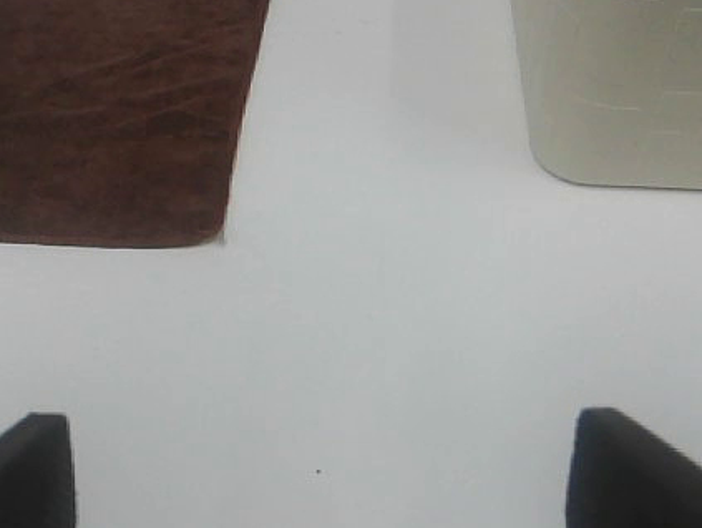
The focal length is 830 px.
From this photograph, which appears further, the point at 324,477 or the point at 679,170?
the point at 679,170

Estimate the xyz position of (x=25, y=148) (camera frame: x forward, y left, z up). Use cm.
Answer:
(49.0, 19.4, 6.9)

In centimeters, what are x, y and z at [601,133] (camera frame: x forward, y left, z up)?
(45.9, -13.6, 7.1)

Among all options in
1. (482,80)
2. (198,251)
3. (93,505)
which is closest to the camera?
(93,505)

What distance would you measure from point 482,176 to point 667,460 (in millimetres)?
397

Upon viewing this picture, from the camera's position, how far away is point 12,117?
0.507 meters

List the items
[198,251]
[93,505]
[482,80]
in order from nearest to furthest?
[93,505] → [198,251] → [482,80]

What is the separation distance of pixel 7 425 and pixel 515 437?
234mm

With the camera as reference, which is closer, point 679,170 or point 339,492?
point 339,492

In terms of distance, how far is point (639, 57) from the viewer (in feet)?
1.371

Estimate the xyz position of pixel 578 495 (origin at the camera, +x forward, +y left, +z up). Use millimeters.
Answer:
(119, -32, -32)

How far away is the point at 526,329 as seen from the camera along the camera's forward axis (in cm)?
42.4

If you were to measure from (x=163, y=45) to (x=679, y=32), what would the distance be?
0.324m

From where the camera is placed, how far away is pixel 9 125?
502mm

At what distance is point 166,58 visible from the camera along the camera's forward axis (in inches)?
21.56

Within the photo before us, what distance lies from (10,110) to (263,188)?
171 millimetres

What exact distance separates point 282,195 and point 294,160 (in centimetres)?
2.9

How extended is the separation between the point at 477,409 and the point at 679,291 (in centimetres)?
13.3

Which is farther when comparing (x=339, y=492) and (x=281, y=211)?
(x=281, y=211)

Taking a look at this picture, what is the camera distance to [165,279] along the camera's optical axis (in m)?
0.436

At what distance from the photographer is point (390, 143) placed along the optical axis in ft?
1.659

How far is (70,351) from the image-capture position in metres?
0.406

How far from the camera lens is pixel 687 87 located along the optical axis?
429 mm
